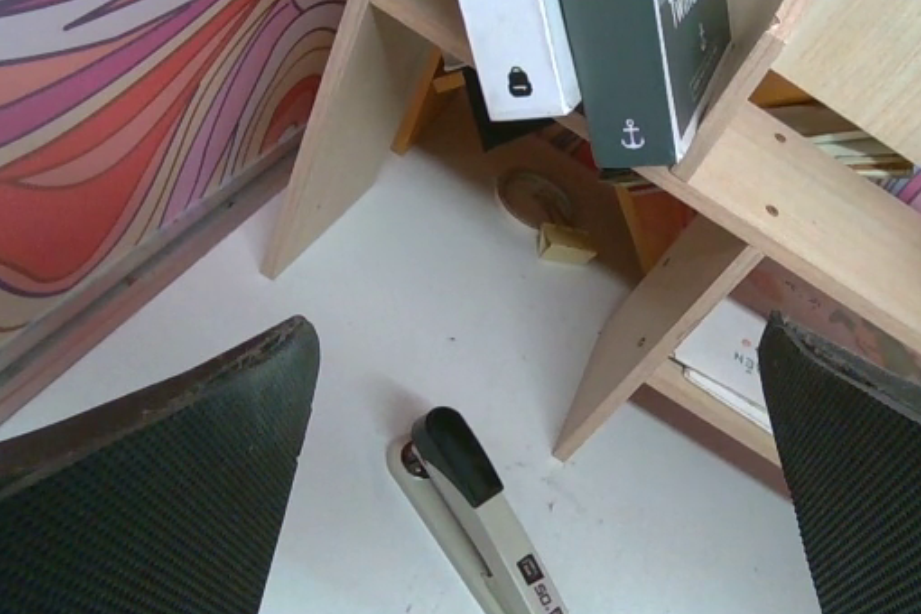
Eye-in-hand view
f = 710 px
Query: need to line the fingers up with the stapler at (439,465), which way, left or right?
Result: left
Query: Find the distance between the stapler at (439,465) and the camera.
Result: 426 mm
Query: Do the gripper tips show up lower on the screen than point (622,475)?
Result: no
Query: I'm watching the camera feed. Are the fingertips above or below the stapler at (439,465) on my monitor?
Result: above
